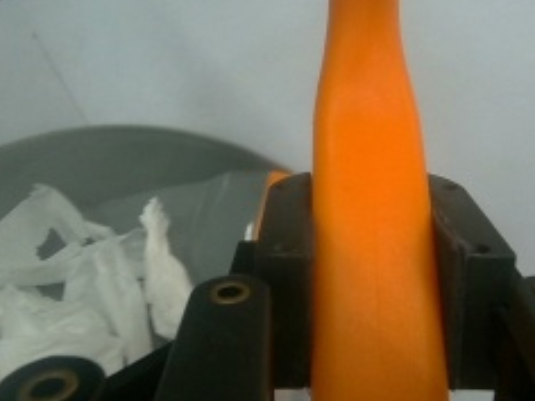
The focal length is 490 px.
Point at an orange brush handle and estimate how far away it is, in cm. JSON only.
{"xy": [381, 397], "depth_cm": 7.4}
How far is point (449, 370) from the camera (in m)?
0.080
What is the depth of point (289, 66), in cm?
23.8
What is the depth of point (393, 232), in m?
0.087
